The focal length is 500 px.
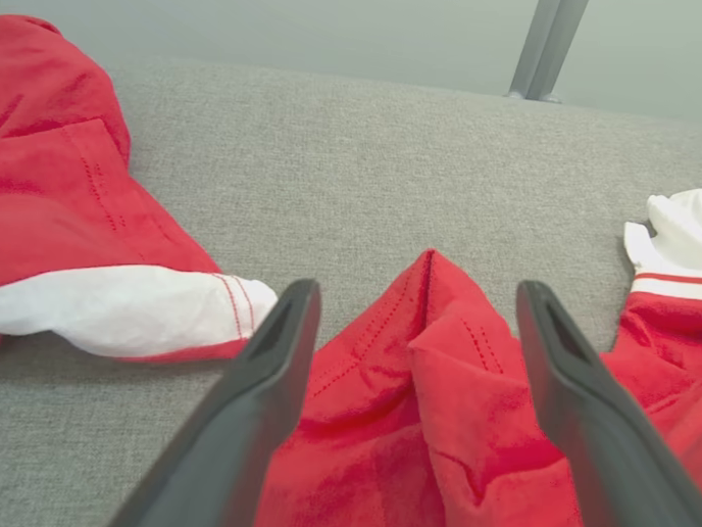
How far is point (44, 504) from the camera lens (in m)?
0.17

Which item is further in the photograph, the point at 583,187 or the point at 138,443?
the point at 583,187

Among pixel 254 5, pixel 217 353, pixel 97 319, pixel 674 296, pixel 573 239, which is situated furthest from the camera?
pixel 254 5

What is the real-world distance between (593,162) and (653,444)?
0.33 m

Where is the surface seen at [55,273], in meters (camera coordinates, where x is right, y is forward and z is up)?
(-0.094, 0.168, -0.003)

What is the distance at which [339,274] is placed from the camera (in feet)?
0.80

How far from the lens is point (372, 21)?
2.168ft

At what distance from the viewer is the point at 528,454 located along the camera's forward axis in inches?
5.39

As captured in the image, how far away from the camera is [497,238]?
10.71 inches

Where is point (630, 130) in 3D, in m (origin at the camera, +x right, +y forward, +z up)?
(0.243, 0.411, 0.117)

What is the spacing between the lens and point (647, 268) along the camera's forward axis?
244 millimetres

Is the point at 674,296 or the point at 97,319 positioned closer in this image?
the point at 97,319

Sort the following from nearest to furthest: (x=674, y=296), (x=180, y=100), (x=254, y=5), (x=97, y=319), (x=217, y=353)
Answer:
(x=97, y=319), (x=217, y=353), (x=674, y=296), (x=180, y=100), (x=254, y=5)

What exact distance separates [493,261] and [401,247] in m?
0.05

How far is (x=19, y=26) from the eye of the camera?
27.1cm

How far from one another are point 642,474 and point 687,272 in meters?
0.22

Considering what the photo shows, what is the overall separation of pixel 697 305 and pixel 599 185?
0.13 metres

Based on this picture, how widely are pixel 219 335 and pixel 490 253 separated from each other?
146 millimetres

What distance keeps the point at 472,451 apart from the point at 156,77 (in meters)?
0.35

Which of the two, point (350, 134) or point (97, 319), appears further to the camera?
point (350, 134)

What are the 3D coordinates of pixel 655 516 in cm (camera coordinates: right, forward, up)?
(3.7, 5.6, -3.1)

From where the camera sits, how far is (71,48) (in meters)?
0.27

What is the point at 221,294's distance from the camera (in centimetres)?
19.4
